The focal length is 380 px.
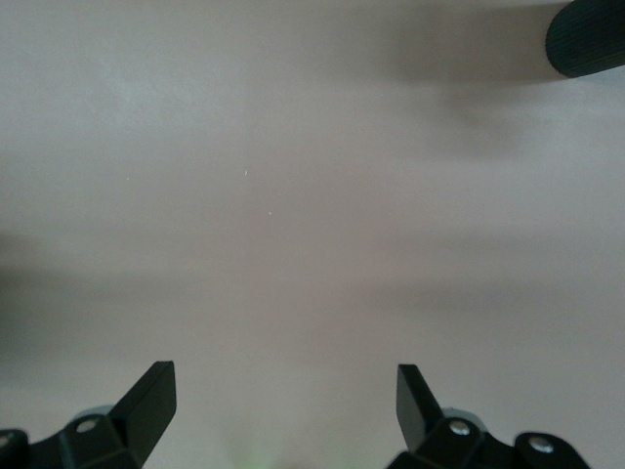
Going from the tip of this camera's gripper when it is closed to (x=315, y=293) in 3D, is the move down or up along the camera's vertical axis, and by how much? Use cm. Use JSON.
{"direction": "down", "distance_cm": 2.9}

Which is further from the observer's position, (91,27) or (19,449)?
(91,27)

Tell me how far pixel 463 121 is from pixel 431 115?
4.7cm

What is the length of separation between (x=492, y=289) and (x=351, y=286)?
0.220 metres

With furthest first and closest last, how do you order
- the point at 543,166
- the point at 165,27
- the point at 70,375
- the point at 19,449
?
the point at 70,375 → the point at 543,166 → the point at 165,27 → the point at 19,449

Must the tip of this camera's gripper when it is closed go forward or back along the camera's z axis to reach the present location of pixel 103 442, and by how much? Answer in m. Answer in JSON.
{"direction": "back", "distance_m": 0.062}

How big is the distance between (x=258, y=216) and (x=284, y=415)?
34.3 cm

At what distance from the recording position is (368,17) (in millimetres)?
499

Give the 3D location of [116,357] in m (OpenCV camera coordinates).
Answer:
(-0.325, 0.198, 0.614)

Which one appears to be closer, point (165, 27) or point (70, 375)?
point (165, 27)

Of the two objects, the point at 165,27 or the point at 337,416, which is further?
the point at 337,416

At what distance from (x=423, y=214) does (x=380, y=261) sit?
94 millimetres

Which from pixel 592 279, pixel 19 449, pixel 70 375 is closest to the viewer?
pixel 19 449

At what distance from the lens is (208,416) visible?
638 millimetres

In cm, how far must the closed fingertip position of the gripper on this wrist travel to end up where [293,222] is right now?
40.7

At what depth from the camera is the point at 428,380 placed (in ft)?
2.032

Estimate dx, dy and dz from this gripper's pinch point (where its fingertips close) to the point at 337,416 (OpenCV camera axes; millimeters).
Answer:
(49, 246, 473)

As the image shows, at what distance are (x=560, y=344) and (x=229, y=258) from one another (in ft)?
1.787

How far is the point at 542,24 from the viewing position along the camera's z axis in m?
0.500

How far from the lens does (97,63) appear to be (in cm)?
51.4

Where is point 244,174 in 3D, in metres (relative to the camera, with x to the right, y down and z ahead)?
(-0.102, -0.089, 0.547)

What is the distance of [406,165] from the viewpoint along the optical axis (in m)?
0.543

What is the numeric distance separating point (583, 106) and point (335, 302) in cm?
45.1

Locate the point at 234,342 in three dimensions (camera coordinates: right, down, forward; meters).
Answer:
(-0.129, 0.171, 0.606)

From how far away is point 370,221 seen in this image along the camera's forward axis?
0.561m

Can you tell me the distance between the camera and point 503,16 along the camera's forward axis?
19.61 inches

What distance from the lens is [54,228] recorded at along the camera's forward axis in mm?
566
